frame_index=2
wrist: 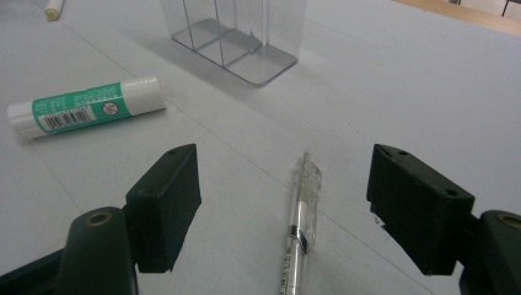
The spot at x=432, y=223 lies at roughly 7 cm from the camera.
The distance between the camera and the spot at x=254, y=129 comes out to 20 cm.
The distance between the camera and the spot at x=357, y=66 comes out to 24 cm.
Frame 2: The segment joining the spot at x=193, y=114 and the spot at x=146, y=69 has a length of 8 cm.
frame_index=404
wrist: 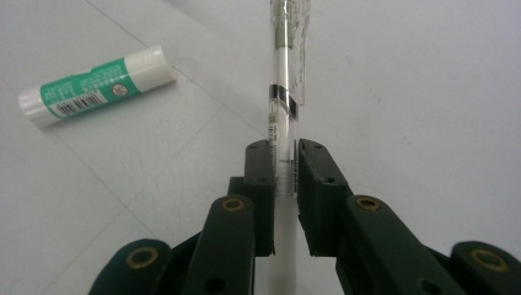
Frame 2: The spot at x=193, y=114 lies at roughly 21 cm from the camera.
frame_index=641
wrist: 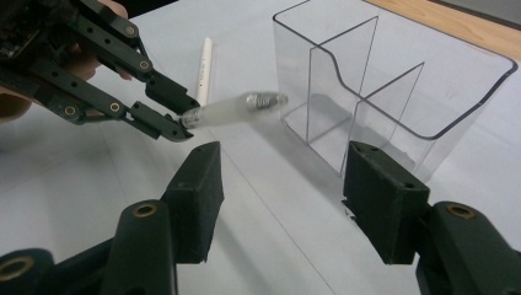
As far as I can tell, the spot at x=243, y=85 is 30 cm from the camera.
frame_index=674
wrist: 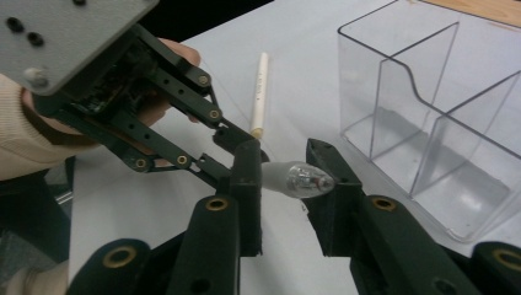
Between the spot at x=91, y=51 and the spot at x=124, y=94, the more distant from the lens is the spot at x=124, y=94.
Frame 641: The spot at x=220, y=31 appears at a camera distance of 38 cm.
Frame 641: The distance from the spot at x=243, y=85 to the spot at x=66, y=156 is 19 cm.
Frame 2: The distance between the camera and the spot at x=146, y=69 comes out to 24 cm.
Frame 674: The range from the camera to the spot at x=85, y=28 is 11 cm.
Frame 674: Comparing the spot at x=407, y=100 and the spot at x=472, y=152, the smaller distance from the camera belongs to the spot at x=472, y=152.
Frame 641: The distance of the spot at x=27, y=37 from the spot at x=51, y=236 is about 15 cm.
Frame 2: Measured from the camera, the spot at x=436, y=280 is 13 cm away.
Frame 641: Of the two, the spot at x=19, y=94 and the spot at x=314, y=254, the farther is the spot at x=314, y=254.
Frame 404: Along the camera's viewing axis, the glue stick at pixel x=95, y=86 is 17 cm out.
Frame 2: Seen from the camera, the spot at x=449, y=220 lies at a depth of 7 cm.
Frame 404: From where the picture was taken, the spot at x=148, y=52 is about 18 cm away.
